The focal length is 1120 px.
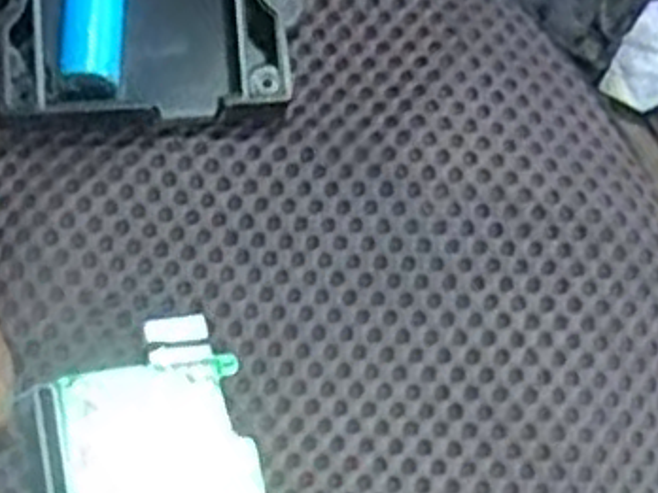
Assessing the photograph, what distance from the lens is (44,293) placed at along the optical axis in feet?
1.103

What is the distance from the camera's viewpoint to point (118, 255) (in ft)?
1.129

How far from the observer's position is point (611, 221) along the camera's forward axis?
355 millimetres

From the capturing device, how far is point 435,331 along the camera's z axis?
34.6 centimetres

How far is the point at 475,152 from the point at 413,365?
71 mm

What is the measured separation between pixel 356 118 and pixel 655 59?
0.308m

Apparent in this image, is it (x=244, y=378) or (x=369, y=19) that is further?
(x=369, y=19)

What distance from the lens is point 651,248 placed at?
13.95 inches

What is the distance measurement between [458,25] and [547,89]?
0.118ft

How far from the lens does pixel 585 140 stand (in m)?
0.366

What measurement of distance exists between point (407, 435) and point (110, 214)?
11.3cm

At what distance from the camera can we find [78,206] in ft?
1.134

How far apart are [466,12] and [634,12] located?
0.278 meters

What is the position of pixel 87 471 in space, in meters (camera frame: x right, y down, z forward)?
(-0.066, 0.061, 0.301)

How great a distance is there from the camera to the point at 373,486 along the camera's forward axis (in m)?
0.328

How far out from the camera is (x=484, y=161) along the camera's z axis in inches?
14.09

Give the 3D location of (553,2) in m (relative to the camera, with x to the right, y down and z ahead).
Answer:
(0.123, -0.134, 0.636)

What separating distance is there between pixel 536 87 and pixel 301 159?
80mm

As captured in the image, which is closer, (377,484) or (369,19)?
(377,484)

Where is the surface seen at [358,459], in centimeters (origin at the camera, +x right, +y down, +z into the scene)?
(0.9, 6.4, 33.2)
